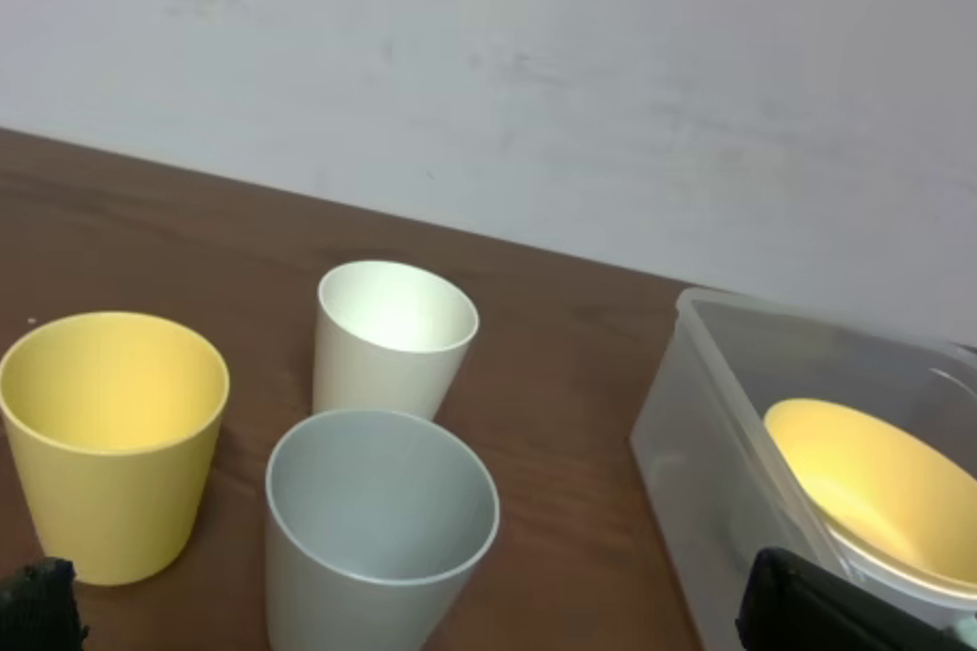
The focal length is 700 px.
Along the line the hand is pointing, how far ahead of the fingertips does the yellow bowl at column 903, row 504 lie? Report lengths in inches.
8.4 in.
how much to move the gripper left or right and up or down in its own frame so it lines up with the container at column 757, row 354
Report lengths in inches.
7.7 in right, 3.9 in down.
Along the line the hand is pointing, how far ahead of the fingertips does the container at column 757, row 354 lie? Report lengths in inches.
10.5 in.
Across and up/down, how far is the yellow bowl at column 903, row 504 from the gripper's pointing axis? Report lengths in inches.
10.3 in right, 6.2 in down.
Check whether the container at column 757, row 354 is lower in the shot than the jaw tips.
No.
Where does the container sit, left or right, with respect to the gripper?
Right.
